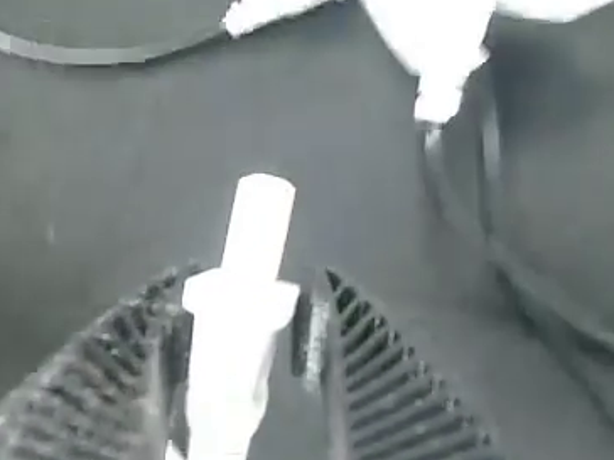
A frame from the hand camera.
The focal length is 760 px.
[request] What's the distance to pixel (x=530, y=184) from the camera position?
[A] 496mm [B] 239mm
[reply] [B]
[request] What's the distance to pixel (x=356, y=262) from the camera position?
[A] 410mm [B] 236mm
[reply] [B]
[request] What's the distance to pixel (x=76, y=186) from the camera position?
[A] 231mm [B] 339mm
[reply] [A]
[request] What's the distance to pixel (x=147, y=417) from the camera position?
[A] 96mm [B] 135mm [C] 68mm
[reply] [A]
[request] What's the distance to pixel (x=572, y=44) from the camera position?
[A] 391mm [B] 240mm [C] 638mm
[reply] [B]
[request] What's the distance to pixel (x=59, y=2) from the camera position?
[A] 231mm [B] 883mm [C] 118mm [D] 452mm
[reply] [A]
